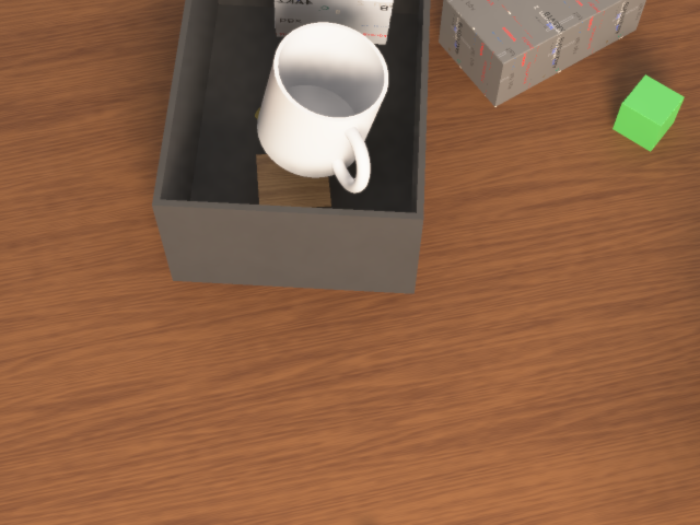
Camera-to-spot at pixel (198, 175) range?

99.7 cm

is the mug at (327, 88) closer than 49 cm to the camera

no

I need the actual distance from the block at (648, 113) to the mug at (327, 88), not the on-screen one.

28.0 cm

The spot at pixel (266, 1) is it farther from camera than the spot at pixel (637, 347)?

yes

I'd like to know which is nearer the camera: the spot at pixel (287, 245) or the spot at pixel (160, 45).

the spot at pixel (287, 245)

